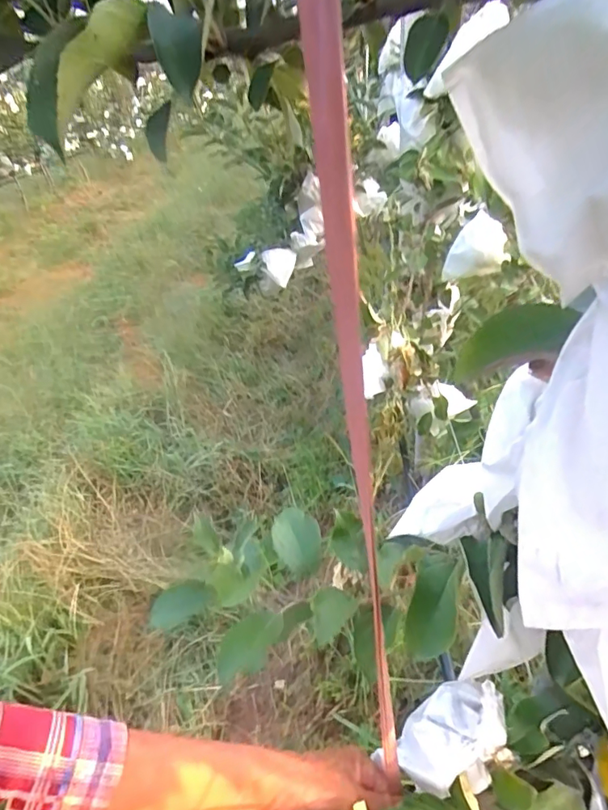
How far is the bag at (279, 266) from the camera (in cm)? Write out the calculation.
Opposite edges: (280, 247), (280, 288)
True size ≈ 15.4 cm
Size in pixels = 288 - 247 = 41 px
Focal length ≈ 490 px
Distance = focal length · true size / size in pixels = 490 · 15.4 / 41 = 184.0 cm
